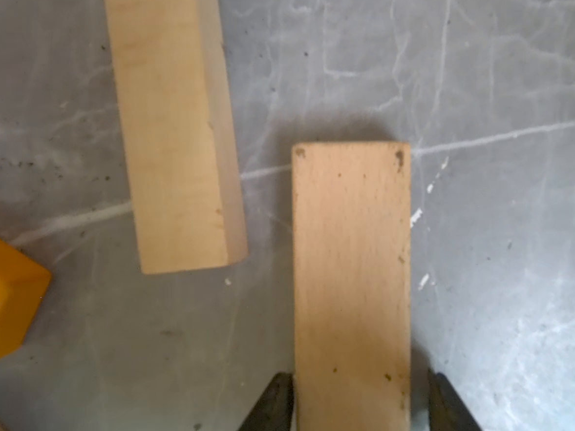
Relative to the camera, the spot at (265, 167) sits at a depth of 97 mm.
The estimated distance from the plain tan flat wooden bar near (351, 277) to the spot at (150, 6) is 82 mm.
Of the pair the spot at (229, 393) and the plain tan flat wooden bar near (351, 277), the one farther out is the spot at (229, 393).
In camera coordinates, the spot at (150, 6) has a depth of 91 mm.
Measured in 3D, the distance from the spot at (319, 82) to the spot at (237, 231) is 45 mm.
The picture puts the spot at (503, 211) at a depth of 79 mm.
